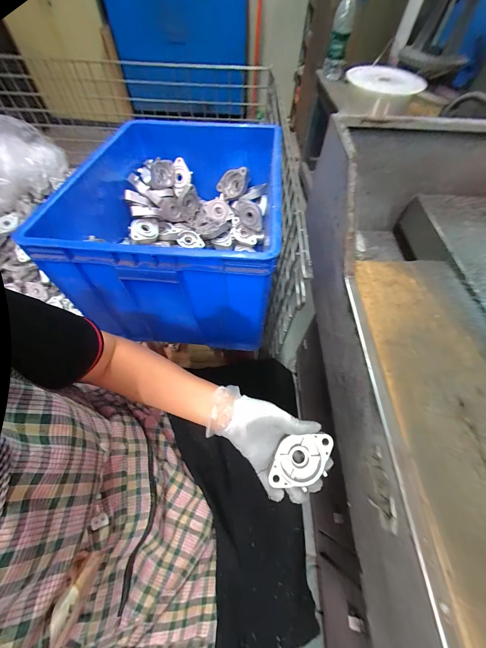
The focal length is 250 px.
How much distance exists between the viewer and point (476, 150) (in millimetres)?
516

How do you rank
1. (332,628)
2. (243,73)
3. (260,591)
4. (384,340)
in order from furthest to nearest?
(243,73) > (332,628) > (260,591) > (384,340)

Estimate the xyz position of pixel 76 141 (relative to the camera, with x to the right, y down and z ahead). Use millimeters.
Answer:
(-686, -754, 1023)

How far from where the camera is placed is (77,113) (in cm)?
93.3

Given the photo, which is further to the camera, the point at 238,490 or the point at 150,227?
the point at 150,227

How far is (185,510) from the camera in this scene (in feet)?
1.339

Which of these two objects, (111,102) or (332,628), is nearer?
(332,628)

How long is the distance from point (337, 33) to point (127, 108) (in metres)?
1.301

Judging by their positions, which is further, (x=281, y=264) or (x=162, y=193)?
(x=162, y=193)

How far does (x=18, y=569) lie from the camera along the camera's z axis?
0.173m

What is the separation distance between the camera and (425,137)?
500mm

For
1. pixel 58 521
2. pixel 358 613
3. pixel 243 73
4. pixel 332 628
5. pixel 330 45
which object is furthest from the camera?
pixel 330 45

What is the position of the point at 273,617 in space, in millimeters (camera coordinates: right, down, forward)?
(51, 483, 407)

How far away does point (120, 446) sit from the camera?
0.361 metres

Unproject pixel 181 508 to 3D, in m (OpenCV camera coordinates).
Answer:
(-0.099, 0.299, 0.401)

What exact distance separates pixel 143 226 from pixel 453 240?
694 millimetres

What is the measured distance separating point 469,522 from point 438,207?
596 mm

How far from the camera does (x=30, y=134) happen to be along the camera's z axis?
95.3 cm

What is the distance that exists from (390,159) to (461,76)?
154.9cm

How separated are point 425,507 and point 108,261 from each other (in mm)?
506

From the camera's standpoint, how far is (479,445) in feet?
0.916

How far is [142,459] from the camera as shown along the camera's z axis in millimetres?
374

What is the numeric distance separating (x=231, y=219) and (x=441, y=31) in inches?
60.09
